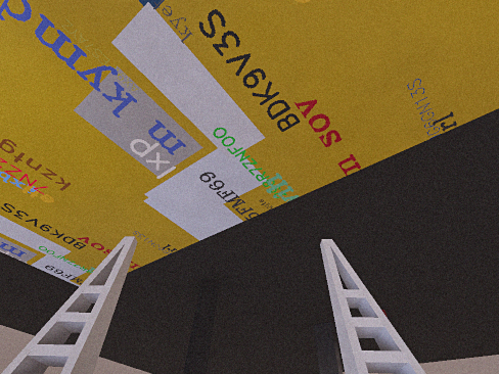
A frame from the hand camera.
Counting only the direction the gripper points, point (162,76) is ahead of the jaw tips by 14.5cm.
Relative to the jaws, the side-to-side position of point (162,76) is 6.6cm to the left.
